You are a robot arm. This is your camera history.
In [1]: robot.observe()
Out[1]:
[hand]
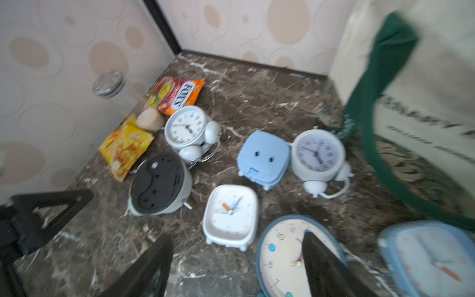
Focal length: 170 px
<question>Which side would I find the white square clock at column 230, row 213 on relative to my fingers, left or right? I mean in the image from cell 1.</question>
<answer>left</answer>
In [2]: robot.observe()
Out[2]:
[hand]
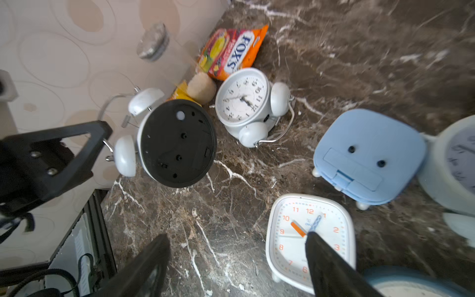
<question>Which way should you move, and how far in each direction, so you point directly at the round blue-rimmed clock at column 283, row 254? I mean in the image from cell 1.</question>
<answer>right: 6.9 cm, down: 15.8 cm</answer>
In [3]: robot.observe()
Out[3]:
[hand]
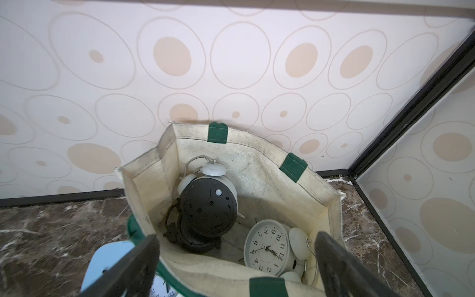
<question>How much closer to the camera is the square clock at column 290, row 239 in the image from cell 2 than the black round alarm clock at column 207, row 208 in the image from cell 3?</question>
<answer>13.4 cm</answer>
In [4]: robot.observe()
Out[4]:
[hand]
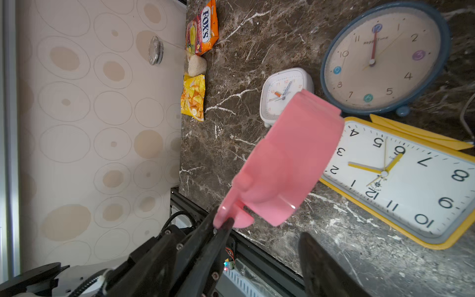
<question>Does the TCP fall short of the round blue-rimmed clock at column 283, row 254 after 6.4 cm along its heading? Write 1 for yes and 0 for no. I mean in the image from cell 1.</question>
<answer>1</answer>
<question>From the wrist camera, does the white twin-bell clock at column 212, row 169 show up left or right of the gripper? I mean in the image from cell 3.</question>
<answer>left</answer>
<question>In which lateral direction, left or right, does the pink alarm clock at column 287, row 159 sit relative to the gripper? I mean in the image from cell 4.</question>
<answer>right</answer>
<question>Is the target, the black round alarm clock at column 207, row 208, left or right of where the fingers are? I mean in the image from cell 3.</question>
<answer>left</answer>
